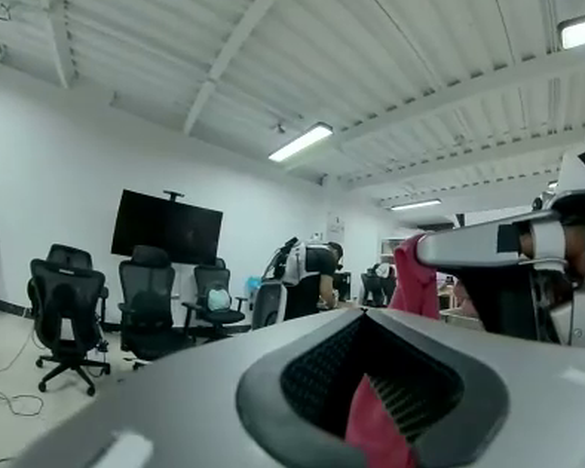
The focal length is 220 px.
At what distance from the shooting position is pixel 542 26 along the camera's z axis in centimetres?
54.8

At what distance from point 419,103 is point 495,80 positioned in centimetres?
86.5

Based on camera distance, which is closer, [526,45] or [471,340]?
[471,340]

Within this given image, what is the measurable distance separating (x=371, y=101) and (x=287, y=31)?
121.7 centimetres

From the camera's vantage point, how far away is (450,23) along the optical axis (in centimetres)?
99.0

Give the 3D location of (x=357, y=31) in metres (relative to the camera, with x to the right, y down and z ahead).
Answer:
(0.435, -1.710, 1.382)

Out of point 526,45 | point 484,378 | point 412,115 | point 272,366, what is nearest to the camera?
point 484,378

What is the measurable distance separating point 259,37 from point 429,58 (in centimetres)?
164.2

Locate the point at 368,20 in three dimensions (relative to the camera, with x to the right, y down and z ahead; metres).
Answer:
(0.497, -1.727, 1.240)

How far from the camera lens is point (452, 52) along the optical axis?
1.24m

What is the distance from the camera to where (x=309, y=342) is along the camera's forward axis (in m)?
0.08

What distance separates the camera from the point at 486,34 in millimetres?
927

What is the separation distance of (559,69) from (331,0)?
2.15m

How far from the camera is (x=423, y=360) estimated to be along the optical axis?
0.06 metres

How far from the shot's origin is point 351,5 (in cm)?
115.8

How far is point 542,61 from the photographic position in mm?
779

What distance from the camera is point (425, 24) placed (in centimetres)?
109.8

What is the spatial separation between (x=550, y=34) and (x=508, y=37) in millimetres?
437

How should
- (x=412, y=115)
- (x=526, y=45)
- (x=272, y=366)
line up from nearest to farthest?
(x=272, y=366), (x=526, y=45), (x=412, y=115)

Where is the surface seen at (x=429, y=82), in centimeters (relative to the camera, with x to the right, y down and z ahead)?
(133.4, -155.6, 165.4)

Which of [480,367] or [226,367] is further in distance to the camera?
[226,367]

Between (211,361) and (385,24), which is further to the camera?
(385,24)

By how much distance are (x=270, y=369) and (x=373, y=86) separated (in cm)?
259.9
